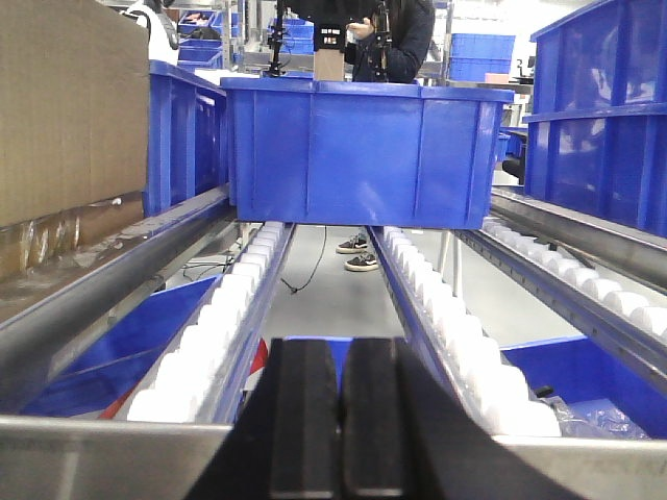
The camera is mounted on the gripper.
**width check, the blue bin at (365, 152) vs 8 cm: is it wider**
yes

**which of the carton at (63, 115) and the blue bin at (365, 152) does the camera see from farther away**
blue bin

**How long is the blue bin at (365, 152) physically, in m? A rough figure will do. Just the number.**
0.33

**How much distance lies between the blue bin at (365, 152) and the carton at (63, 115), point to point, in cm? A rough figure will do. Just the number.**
36

